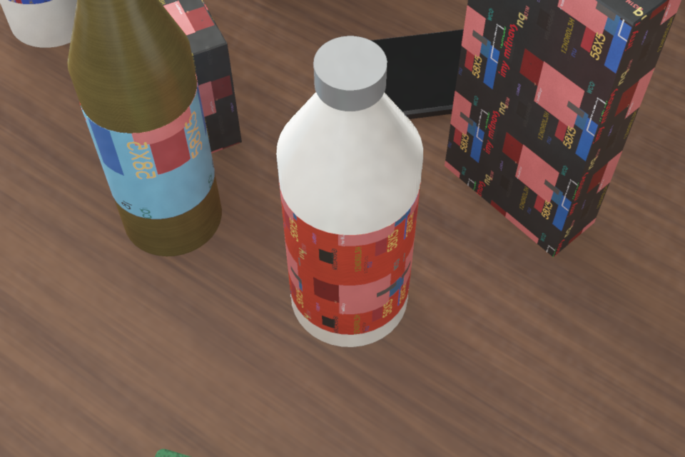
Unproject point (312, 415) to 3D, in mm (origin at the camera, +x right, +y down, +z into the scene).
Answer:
(-16, 100, 507)

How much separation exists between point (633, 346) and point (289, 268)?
0.20 meters

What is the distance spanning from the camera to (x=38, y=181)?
0.59m

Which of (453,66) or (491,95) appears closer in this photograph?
(491,95)

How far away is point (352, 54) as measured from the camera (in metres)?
0.39

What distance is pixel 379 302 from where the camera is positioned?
19.45 inches

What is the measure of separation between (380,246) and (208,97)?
0.568 feet

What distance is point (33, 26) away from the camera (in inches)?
25.19

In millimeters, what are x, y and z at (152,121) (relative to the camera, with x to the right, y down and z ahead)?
(-93, -52, 462)

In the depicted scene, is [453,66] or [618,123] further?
[453,66]

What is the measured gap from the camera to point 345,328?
0.51 metres

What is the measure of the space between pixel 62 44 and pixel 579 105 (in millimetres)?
372

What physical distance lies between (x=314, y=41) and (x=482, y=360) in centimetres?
26.2

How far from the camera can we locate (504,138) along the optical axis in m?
0.53

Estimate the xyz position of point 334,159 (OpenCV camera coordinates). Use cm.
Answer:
(-0.4, -3.0, 40.7)

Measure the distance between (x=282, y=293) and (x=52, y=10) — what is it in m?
0.26

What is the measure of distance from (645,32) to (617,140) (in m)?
0.09

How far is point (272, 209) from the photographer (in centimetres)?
58.1

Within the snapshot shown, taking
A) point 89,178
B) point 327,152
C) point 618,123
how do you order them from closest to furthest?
point 327,152, point 618,123, point 89,178

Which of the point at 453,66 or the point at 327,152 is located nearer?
the point at 327,152

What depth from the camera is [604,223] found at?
0.57 m

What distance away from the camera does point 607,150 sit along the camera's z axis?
49.5 cm

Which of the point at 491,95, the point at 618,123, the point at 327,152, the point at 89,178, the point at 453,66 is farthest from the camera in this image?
the point at 453,66
